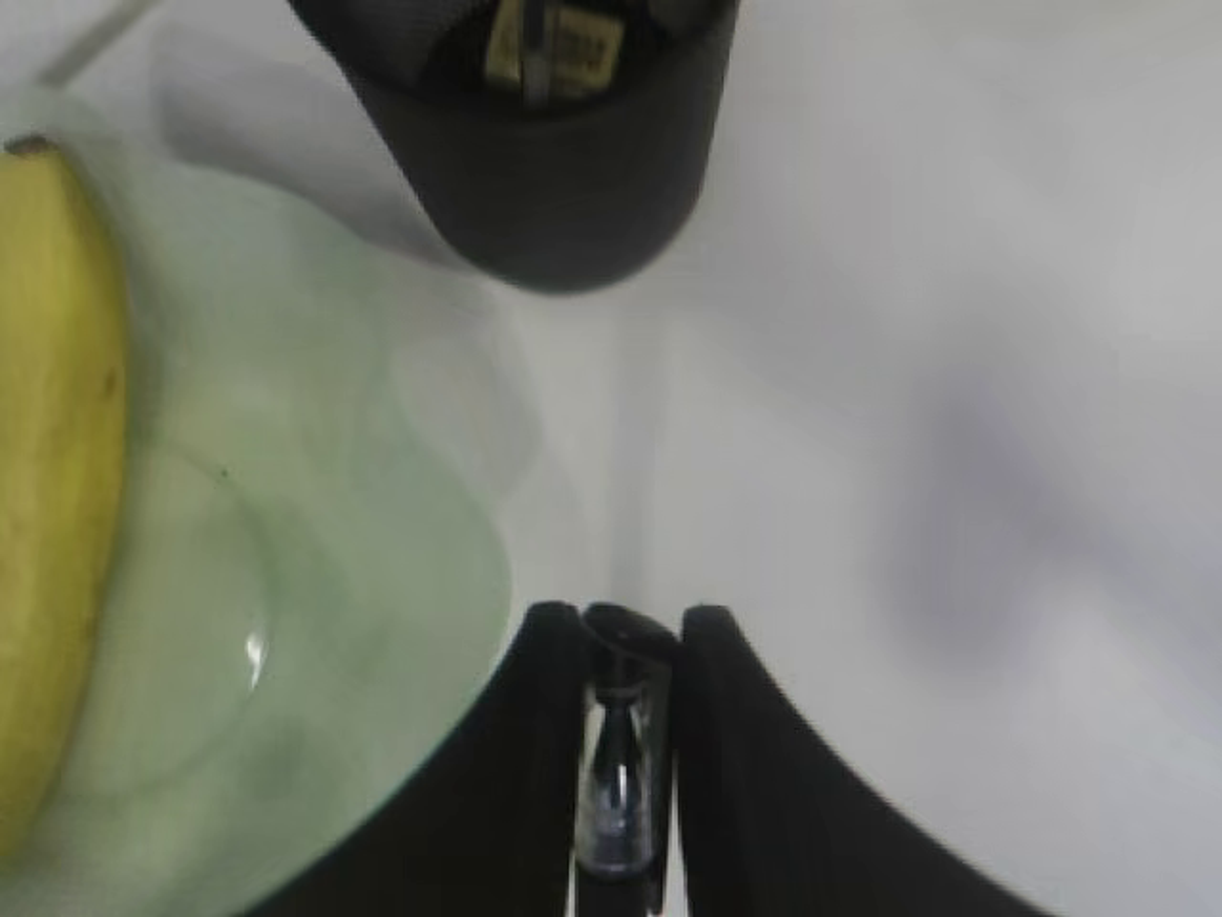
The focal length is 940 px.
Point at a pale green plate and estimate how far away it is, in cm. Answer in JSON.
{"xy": [308, 633], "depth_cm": 23.7}
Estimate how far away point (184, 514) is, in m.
0.239
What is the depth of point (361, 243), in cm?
23.8
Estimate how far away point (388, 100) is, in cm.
15.7
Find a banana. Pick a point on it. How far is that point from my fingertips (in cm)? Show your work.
Where the fingertips would meet: pixel (630, 674), depth ≈ 12.0 cm
Banana: pixel (48, 480), depth ≈ 20.5 cm
Forward = object depth - fingertip depth = 20.5 - 12.0 = 8.5 cm
Right of the fingertips ≈ -12.4 cm
Down from the fingertips ≈ -2.0 cm
Distance = √(forward² + right² + down²) = √(8.5² + (-12.4)² + (-2.0)²) = 15.2 cm
